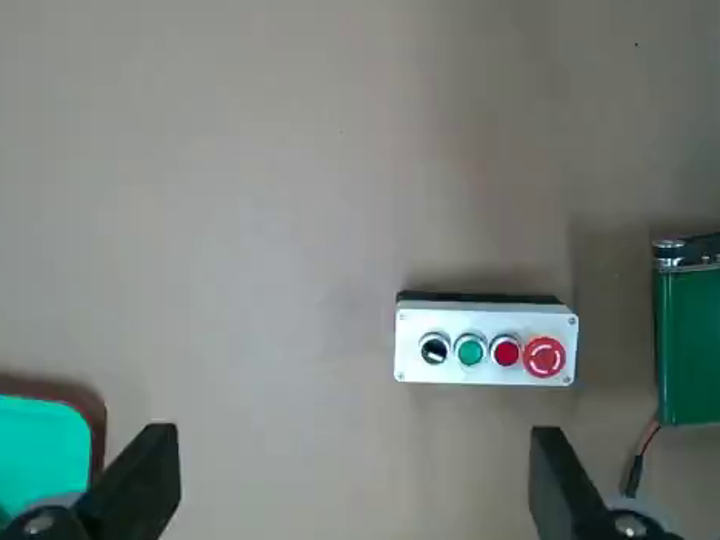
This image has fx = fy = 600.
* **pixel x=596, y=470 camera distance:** 64.8 centimeters.
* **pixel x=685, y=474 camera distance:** 64.7 centimeters.
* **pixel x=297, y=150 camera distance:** 59.3 centimeters.
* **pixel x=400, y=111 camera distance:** 58.1 centimeters.
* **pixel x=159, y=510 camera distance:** 13.7 centimeters.
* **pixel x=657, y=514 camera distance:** 65.7 centimeters.
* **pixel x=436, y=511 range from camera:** 66.5 centimeters.
